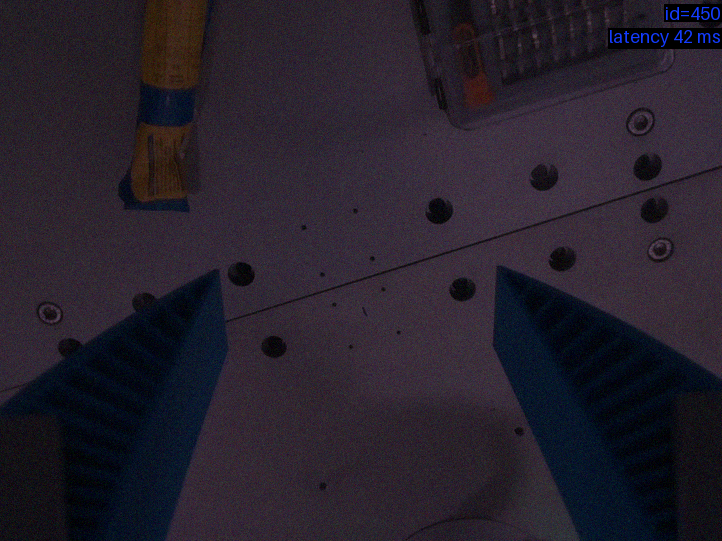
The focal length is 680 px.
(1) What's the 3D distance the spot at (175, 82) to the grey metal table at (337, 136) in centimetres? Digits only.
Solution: 10.3
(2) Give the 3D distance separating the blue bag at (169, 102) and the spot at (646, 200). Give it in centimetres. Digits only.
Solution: 30.9
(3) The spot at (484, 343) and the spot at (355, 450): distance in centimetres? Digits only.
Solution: 13.5
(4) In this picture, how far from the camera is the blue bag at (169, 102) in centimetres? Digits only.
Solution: 38.7
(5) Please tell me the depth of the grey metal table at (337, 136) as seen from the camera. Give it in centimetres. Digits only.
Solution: 43.1
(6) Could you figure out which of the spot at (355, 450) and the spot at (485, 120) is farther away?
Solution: spot at (355, 450)
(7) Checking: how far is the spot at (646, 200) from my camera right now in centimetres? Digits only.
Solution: 45.6
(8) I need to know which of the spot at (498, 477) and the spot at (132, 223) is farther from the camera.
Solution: spot at (498, 477)
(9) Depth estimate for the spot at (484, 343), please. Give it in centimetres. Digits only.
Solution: 49.9
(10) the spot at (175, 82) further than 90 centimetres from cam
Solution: no
